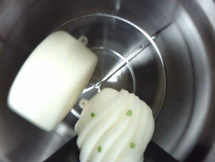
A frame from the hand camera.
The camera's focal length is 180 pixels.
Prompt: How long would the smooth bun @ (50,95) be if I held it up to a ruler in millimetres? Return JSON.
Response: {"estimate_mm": 57}

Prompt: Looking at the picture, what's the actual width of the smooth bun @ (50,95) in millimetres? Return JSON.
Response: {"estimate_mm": 36}

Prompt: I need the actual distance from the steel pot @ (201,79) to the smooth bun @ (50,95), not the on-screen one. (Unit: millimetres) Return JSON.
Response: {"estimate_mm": 98}

